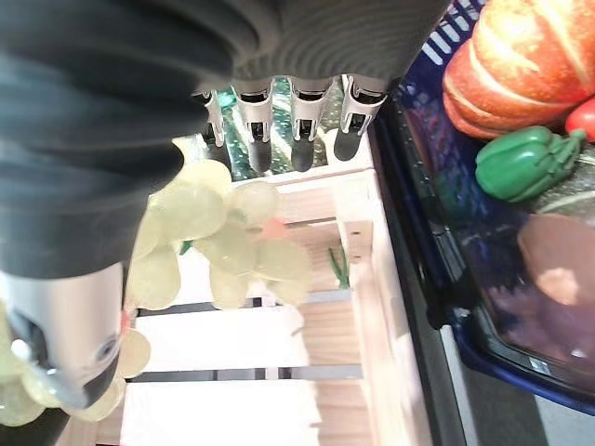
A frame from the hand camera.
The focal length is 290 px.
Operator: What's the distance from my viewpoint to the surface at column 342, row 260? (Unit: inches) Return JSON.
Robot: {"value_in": 12.2}
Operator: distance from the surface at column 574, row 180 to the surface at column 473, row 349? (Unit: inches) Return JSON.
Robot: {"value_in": 8.7}
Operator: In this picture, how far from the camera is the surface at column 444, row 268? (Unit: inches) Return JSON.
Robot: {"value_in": 8.8}
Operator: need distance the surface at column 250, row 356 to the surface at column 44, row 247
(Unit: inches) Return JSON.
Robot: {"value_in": 11.5}
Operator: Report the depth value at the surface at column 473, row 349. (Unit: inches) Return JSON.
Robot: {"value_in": 8.2}
